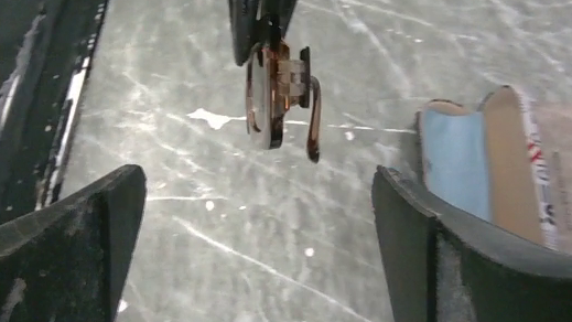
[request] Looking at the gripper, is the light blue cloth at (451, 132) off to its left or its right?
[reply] right
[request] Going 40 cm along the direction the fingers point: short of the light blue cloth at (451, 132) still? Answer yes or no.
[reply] No
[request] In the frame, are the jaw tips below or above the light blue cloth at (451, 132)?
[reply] Below
